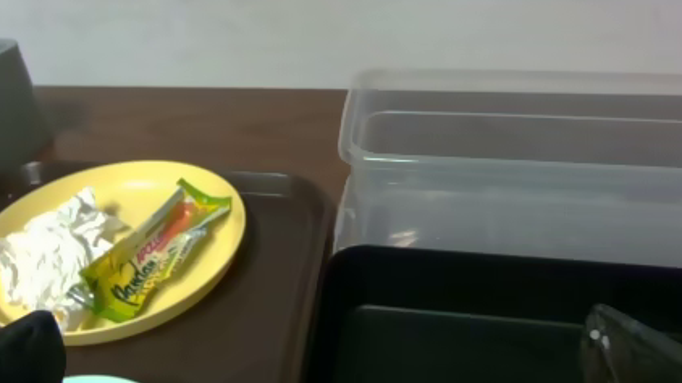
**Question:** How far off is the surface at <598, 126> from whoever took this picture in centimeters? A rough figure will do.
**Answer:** Depth: 39 centimetres.

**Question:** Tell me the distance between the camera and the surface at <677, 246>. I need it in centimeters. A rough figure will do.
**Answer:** About 38 centimetres.

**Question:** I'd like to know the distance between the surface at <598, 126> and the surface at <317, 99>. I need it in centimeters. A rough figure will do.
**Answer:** Close to 30 centimetres.

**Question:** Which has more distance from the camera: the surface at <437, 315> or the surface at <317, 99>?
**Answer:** The surface at <317, 99> is more distant.

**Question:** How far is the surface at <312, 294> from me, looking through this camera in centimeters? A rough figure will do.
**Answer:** It's roughly 33 centimetres from the lens.

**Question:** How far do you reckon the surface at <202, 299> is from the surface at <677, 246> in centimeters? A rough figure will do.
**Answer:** I'd say 32 centimetres.

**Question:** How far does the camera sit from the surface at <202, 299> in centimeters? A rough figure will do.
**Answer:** Estimated at 33 centimetres.

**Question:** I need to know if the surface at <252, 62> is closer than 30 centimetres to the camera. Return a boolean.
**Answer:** false

